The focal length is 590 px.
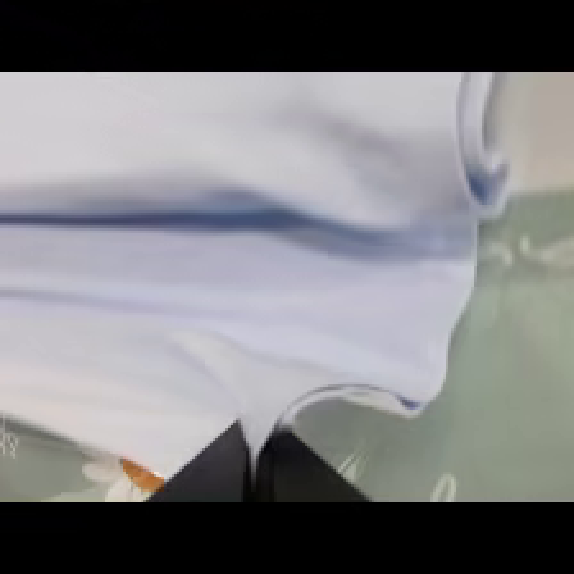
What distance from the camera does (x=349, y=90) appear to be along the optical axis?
0.755ft

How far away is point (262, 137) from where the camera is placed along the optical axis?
10.11 inches

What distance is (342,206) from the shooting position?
24.7 cm

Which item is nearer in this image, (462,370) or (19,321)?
(462,370)

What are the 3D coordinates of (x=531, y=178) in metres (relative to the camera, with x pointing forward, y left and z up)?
(0.205, -0.098, 0.049)

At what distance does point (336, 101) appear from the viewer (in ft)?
0.768

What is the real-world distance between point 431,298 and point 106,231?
0.593 feet

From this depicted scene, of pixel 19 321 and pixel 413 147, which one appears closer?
pixel 413 147

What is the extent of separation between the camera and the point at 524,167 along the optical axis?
20.6 cm

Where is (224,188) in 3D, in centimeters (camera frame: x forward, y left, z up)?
(27.6, 1.2, 6.1)

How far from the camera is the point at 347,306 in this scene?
0.263 m

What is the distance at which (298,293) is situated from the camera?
0.274 m

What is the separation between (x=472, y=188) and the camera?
0.217 meters

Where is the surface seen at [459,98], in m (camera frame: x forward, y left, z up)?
(0.210, -0.075, 0.079)

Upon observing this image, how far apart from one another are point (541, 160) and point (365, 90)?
70 millimetres

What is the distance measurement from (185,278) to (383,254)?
108mm

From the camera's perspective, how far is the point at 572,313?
0.212 metres

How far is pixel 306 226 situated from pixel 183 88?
87 mm

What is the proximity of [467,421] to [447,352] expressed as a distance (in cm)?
3.1

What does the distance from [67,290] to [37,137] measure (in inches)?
3.50
